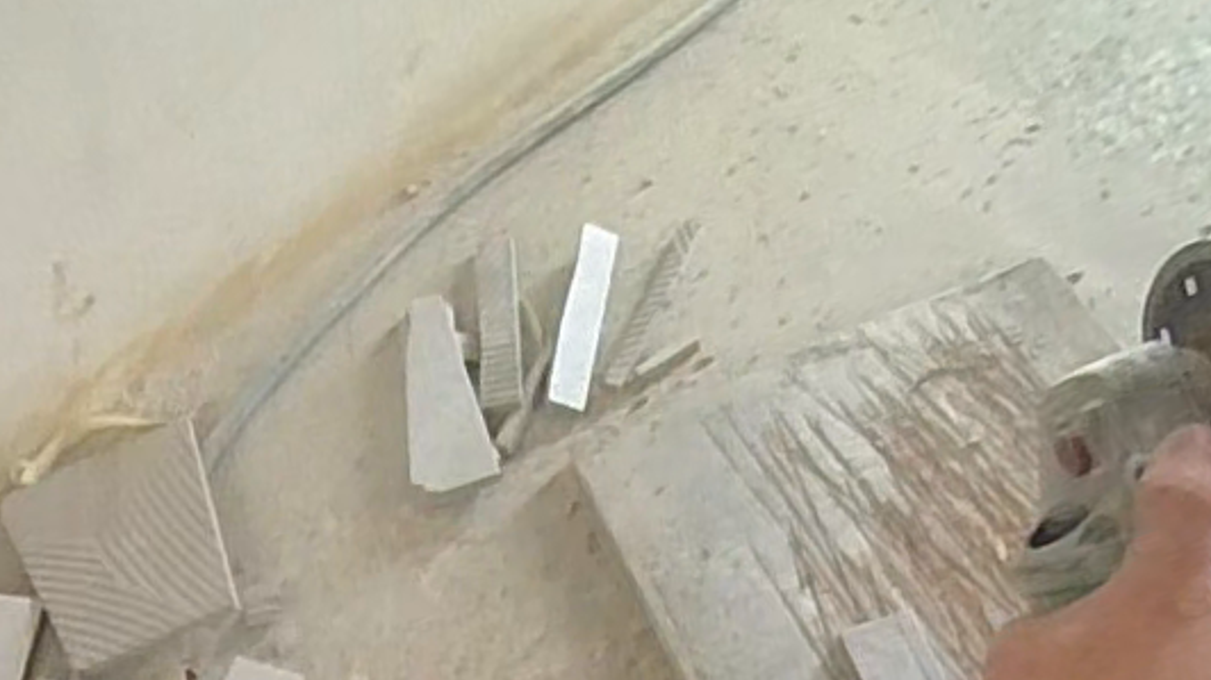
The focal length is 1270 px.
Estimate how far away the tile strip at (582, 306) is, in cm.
82.4
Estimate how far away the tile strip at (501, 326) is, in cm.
82.1
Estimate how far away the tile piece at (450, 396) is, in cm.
79.4
